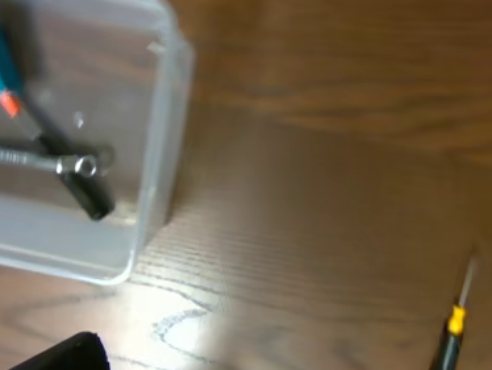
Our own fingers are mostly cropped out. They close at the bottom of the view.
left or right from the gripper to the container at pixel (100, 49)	Left
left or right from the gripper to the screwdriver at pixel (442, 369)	Right
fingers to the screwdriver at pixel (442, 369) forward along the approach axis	0.22 m
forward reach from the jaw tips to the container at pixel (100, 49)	0.30 m
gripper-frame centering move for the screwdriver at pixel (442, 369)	Right: 0.13 m, down: 0.22 m
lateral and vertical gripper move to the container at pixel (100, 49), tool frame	Left: 0.16 m, up: 0.05 m
